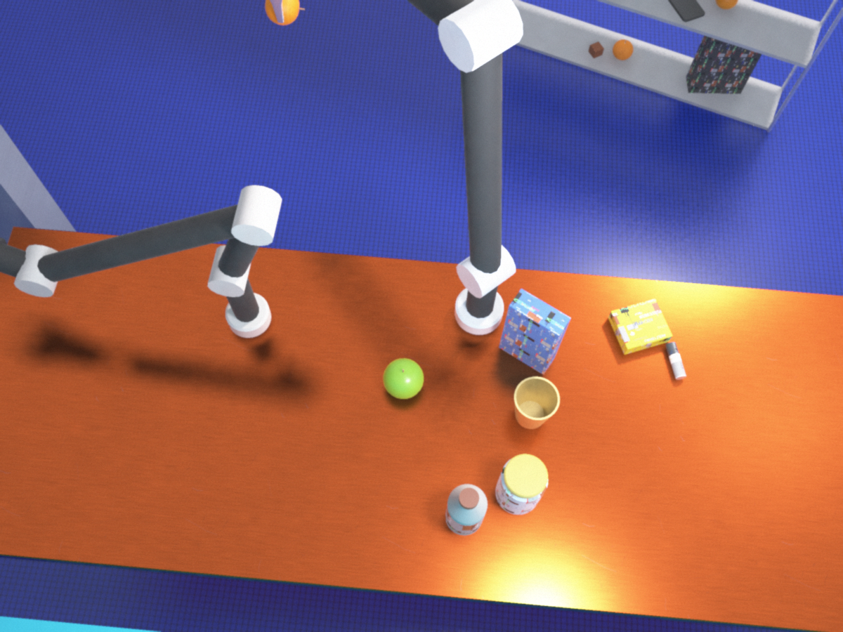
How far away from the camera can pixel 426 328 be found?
153.5cm

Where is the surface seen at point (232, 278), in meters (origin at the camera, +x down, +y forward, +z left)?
(-0.058, 1.337, 0.295)

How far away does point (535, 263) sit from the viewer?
2.339 m

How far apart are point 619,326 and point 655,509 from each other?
319 millimetres

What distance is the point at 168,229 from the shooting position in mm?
1232

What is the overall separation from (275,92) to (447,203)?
25.25 inches

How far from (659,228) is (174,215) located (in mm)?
1350

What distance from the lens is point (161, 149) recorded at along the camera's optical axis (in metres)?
2.480

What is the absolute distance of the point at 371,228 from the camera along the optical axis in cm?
237.9

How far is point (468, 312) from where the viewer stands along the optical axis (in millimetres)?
1510

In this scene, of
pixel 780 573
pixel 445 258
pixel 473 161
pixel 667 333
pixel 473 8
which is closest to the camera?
pixel 473 8

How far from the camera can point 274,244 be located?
7.726 feet

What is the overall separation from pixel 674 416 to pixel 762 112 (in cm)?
144.4

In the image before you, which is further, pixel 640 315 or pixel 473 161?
pixel 640 315

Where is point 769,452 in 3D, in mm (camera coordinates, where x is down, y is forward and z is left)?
(230, 1448, -587)

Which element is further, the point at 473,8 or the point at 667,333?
the point at 667,333

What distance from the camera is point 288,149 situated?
2484mm
